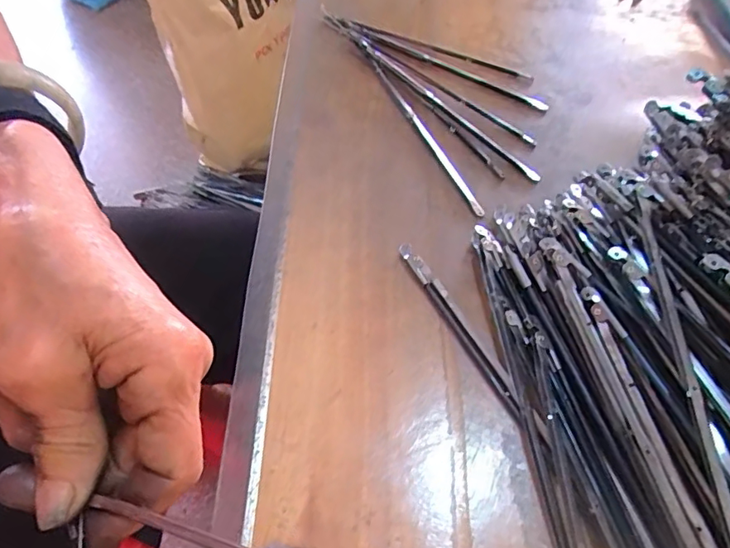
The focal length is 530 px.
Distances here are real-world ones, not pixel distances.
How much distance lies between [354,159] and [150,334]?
20.1 centimetres

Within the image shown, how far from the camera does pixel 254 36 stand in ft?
2.820

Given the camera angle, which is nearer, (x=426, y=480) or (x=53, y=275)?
(x=53, y=275)

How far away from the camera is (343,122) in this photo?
1.197 feet

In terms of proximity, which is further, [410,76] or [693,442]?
[410,76]

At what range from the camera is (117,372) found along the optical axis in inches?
7.00

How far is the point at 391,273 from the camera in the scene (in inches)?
11.22

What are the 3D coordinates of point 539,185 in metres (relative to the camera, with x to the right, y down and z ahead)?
(0.108, -0.055, 0.328)

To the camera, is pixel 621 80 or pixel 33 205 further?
pixel 621 80

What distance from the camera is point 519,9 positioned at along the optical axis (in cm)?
43.8

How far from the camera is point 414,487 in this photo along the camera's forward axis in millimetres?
218

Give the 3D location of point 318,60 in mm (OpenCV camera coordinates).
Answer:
(-36, -163, 404)

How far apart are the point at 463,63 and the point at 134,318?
318mm

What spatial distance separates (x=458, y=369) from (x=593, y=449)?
6.5 cm

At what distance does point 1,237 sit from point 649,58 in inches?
16.77

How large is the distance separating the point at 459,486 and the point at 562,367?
0.229 ft

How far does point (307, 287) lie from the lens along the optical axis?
0.915 ft

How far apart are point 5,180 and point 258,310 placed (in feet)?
0.393

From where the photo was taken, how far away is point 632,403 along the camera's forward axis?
0.216 metres

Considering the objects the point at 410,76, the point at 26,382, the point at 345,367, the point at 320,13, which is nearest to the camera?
the point at 26,382

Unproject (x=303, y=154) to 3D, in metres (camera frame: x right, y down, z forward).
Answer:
(-0.040, -0.078, 0.345)

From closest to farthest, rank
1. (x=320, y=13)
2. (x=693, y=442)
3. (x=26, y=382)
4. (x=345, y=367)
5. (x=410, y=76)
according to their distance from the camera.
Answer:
(x=26, y=382)
(x=693, y=442)
(x=345, y=367)
(x=410, y=76)
(x=320, y=13)

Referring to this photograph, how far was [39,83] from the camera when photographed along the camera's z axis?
0.242m
